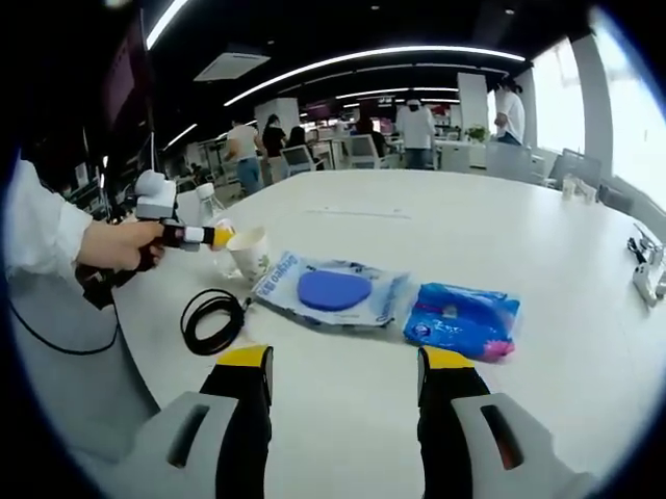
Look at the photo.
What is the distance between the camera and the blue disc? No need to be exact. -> 30 centimetres
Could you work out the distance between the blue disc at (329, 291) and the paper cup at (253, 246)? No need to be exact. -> 13 centimetres
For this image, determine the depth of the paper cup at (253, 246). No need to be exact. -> 30 centimetres
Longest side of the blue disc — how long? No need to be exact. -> 10 centimetres
